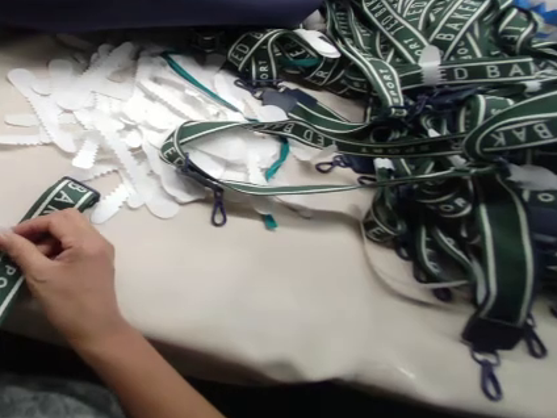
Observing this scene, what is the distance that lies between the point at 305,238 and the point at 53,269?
11.14 inches

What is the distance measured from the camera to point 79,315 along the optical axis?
1.030 feet

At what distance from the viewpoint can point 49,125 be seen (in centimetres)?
41.1

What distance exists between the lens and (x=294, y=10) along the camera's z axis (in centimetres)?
53.0

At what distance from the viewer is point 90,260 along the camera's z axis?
0.32 meters

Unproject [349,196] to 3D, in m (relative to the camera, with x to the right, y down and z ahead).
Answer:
(0.077, -0.023, 0.567)

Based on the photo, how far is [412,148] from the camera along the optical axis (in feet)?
1.74

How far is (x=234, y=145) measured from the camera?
0.50 m

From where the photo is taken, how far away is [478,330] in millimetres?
551

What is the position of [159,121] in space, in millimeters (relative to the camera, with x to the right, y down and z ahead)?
(-125, -125, 467)

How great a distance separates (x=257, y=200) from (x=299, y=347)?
16.7cm

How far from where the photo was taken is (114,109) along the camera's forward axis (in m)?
0.45

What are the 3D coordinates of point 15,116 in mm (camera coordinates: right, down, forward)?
(-280, -121, 393)

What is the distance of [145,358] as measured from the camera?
340 mm
